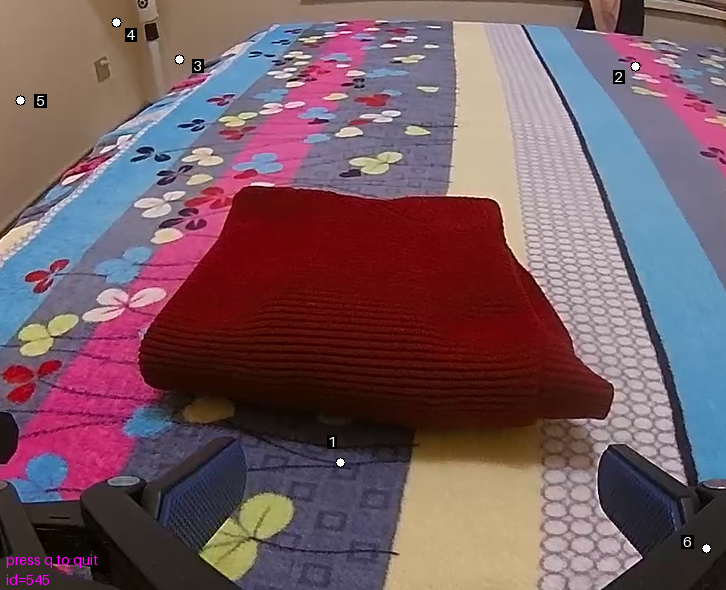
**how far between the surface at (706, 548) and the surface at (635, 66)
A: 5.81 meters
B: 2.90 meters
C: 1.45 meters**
C

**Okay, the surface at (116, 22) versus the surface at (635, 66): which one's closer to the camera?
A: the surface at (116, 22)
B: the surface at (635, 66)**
B

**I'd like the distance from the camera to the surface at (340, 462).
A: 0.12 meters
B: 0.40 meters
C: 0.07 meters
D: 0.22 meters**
B

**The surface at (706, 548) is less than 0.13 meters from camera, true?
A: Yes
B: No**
A

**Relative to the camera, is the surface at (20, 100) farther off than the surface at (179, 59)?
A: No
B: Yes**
A

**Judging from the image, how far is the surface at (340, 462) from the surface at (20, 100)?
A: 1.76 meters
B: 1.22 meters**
A

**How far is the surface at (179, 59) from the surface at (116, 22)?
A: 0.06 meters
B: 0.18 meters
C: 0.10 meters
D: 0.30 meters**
D

